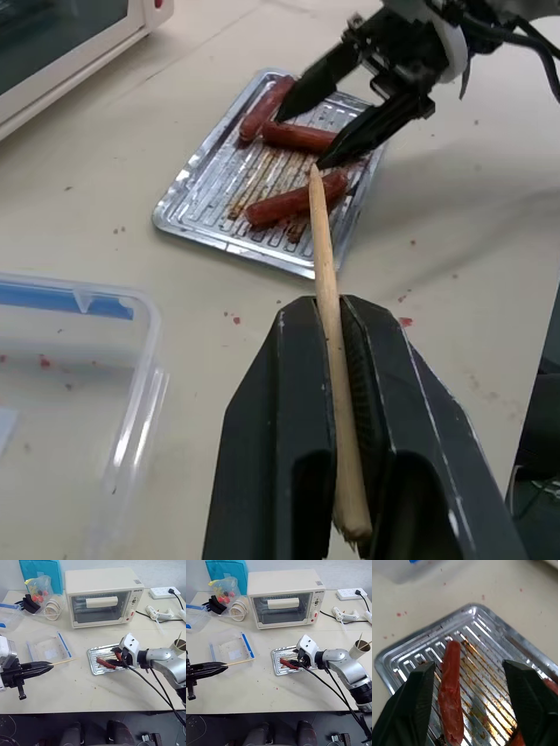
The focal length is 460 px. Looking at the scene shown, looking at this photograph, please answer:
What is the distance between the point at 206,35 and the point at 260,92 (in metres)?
0.136

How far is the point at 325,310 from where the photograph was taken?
93 mm

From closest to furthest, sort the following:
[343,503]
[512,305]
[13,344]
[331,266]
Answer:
1. [343,503]
2. [331,266]
3. [13,344]
4. [512,305]

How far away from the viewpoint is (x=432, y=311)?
30.0 centimetres

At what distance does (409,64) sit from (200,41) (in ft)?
0.973

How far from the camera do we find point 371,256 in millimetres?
325

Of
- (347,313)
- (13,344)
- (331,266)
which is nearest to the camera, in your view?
(347,313)

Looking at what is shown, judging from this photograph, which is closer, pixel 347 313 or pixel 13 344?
pixel 347 313

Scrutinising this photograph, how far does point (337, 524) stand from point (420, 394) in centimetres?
2.2

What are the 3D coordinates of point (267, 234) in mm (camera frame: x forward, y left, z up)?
(323, 9, 31)

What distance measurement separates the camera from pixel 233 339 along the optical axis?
0.279 meters

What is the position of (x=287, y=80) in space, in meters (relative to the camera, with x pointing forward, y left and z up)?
(0.431, -0.007, 0.188)

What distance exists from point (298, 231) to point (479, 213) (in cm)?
15.2

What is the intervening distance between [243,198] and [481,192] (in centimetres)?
19.7

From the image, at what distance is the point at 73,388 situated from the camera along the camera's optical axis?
256mm

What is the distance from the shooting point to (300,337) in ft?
0.243

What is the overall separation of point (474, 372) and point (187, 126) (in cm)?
30.6

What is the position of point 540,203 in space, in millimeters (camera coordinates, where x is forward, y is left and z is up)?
(376, -218, 64)

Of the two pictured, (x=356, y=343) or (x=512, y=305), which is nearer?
(x=356, y=343)

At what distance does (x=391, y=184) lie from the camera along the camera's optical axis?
37.2 centimetres

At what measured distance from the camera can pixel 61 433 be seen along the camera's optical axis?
0.241 meters

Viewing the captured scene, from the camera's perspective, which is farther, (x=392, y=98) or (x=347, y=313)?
(x=392, y=98)

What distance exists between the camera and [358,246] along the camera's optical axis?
0.329 m
